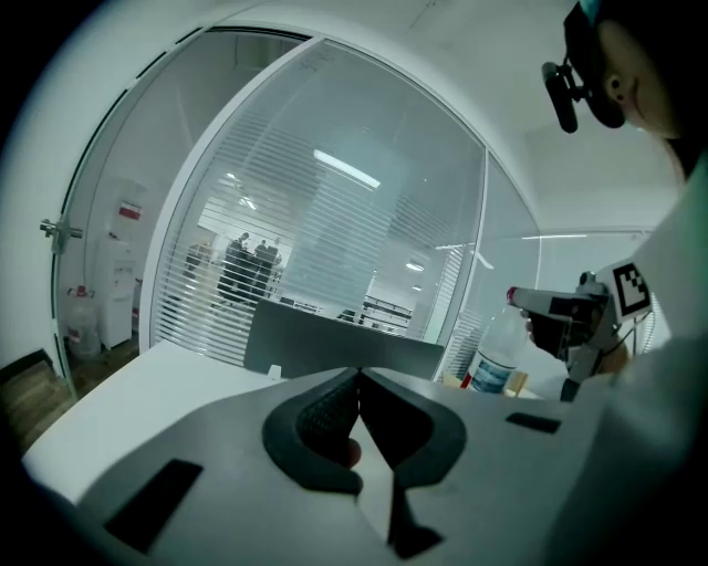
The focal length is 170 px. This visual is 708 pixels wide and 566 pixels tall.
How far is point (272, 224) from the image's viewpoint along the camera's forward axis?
50.4cm

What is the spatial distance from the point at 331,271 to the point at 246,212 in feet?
1.169

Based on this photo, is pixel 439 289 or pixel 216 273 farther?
pixel 439 289

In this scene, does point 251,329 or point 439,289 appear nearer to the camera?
point 251,329

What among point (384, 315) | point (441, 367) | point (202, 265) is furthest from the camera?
point (441, 367)

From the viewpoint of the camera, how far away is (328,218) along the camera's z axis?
0.567 meters

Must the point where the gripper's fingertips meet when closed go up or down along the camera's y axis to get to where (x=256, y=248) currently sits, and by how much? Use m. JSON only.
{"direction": "up", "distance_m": 0.181}

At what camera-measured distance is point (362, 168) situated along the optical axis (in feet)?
1.877

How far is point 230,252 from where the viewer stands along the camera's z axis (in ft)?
1.517

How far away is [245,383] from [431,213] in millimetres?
978

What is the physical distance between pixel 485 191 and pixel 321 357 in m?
1.256

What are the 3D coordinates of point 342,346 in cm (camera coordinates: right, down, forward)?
(-5.2, 20.8, 56.0)

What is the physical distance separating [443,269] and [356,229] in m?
0.466

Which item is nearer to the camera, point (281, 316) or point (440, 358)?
point (281, 316)

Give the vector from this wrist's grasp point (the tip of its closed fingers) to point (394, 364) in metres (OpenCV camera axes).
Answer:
(0.145, 0.268, 0.538)

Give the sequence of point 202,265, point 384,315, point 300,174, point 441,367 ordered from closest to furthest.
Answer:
point 202,265
point 300,174
point 384,315
point 441,367

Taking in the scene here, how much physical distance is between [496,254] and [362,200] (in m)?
0.935

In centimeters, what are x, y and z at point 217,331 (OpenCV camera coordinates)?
(-46.7, 14.8, 45.2)

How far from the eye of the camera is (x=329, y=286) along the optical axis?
59.8cm

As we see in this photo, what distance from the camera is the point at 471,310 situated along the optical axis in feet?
2.734

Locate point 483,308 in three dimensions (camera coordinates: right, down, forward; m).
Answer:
(0.780, 0.136, 0.883)

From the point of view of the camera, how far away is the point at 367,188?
0.592 m

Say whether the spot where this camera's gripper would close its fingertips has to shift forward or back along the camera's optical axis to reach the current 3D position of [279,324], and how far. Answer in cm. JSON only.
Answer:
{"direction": "forward", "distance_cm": 36.7}

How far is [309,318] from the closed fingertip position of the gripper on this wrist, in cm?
43.3

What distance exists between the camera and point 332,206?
0.565m

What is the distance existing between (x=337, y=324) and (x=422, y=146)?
903 mm

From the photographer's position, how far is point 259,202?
0.475 meters
